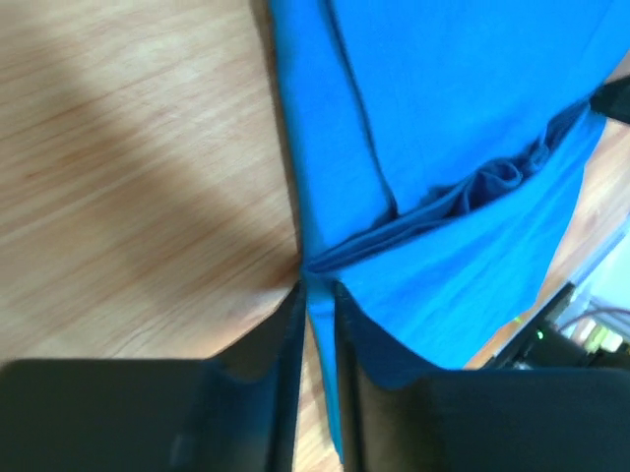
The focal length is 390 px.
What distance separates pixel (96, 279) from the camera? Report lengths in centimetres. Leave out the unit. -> 10.0
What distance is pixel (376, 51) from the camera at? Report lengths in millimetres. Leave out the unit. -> 109
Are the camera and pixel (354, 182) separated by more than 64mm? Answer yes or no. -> Yes
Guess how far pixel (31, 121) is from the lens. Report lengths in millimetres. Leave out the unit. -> 75
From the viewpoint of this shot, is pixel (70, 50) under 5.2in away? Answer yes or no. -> Yes
